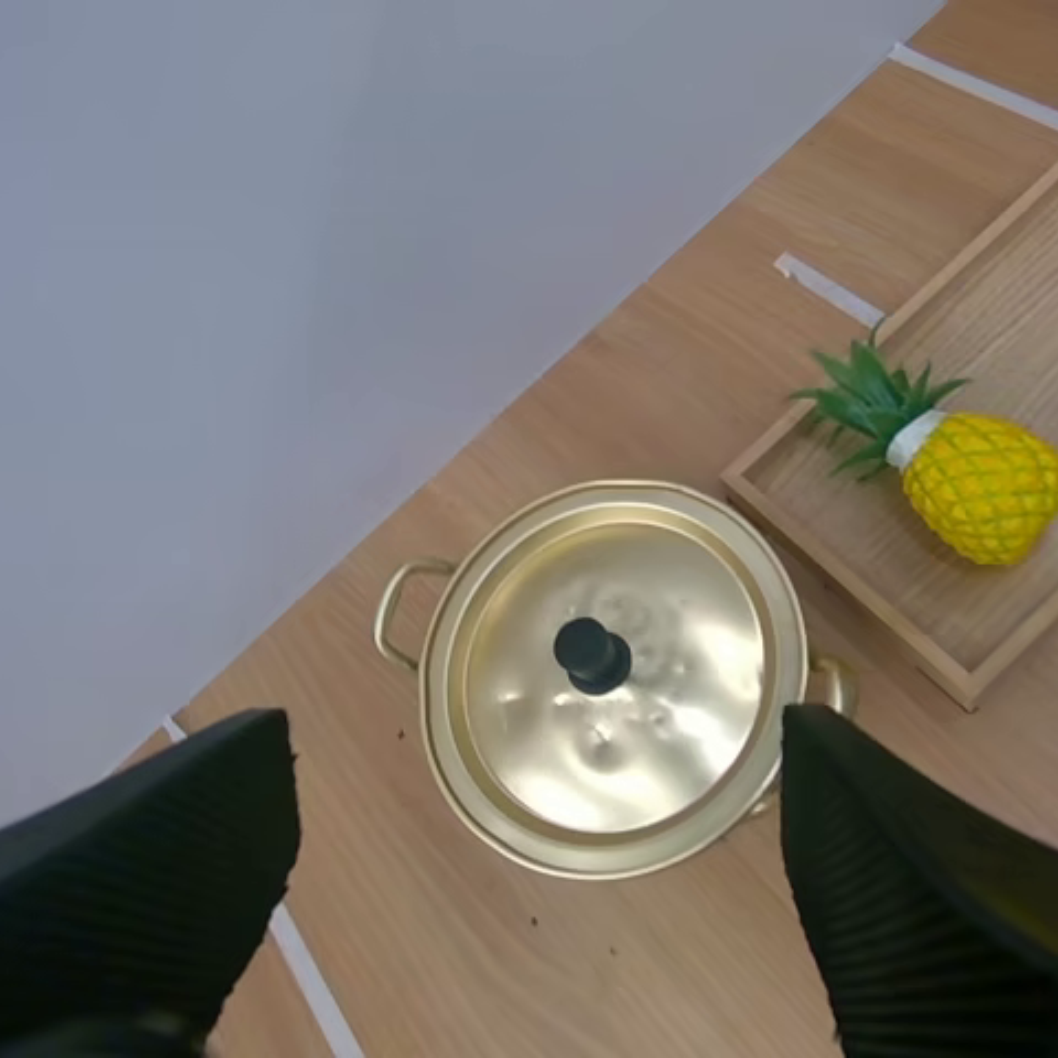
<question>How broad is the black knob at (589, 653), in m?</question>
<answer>~0.026 meters</answer>
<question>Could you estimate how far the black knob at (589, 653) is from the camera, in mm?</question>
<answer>~337 millimeters</answer>
